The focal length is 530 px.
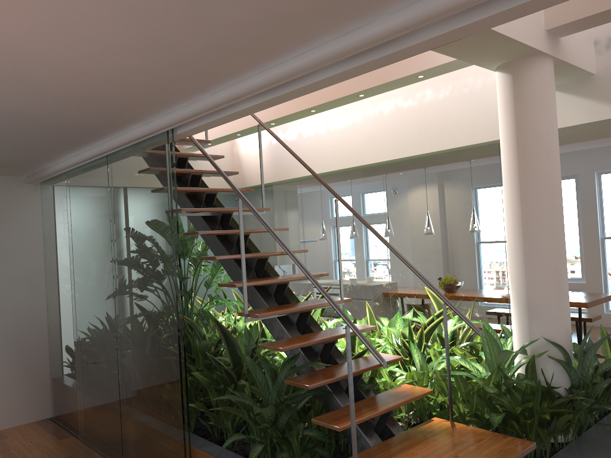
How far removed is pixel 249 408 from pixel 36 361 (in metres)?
3.01

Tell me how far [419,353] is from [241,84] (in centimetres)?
212

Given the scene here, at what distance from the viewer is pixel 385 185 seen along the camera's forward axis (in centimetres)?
510

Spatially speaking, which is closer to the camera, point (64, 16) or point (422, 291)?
point (64, 16)

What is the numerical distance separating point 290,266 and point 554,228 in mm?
3547

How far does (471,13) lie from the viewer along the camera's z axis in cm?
173

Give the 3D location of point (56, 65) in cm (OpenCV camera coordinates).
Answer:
(-100, -65, 212)

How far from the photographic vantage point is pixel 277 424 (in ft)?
9.21

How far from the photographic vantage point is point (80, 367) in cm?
441

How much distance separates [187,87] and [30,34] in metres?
0.80

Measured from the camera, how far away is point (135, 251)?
3.54m

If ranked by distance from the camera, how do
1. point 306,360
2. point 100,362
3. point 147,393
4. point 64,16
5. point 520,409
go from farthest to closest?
point 100,362
point 147,393
point 306,360
point 520,409
point 64,16

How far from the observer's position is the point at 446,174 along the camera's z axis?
4.59 meters

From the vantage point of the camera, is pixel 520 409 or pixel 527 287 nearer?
pixel 520 409

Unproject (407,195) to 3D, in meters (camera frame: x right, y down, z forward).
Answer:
(0.95, -0.31, 4.90)

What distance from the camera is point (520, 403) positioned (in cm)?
285

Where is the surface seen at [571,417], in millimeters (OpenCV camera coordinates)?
(1369, 973, 2725)

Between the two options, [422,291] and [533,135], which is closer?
[533,135]

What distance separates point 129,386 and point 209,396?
575 millimetres

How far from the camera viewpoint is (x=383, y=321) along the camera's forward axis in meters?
4.82

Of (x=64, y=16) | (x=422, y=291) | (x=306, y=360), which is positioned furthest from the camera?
(x=422, y=291)

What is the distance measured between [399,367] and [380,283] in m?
1.20

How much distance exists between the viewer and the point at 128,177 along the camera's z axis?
358 centimetres
